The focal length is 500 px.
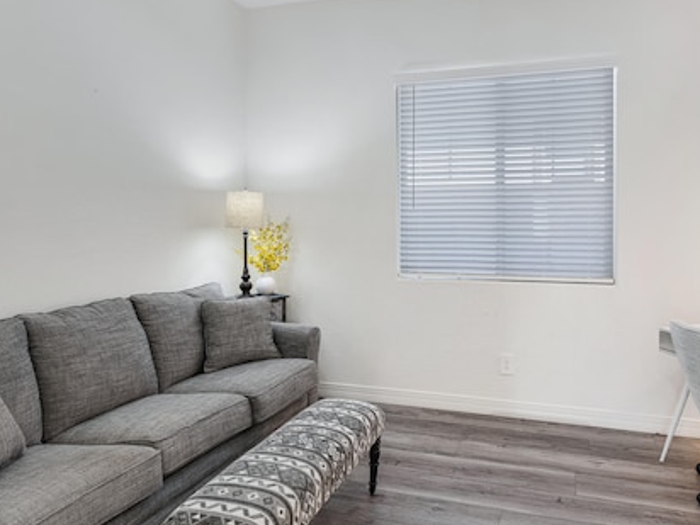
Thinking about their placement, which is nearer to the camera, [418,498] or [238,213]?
[418,498]

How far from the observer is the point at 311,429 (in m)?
2.22

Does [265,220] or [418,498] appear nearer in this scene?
[418,498]

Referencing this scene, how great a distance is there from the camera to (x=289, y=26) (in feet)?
12.8

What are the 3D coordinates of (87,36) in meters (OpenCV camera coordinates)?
(-1.39, -1.22, 2.87)

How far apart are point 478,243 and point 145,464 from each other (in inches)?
93.5

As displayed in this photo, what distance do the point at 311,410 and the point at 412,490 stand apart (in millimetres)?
662

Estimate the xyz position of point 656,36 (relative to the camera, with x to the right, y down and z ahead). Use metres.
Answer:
(1.93, -1.43, 2.83)

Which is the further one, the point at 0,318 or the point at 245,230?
the point at 245,230

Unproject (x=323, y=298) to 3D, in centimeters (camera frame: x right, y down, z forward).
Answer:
(-18, 27, 393)

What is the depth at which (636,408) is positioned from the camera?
305 cm

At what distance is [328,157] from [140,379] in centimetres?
198

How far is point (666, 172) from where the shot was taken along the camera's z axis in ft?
9.41

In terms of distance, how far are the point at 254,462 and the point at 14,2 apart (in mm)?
2364

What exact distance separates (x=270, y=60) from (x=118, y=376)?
258 cm

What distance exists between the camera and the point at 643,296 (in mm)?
2984

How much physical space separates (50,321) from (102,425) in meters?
0.55

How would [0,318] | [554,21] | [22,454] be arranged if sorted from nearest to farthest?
[22,454], [0,318], [554,21]

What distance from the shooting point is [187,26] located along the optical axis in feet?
11.6

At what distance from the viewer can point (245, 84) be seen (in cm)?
408

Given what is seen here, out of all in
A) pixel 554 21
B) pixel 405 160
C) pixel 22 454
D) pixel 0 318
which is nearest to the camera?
pixel 22 454

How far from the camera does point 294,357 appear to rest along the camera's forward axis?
326 cm

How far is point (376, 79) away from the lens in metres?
3.64
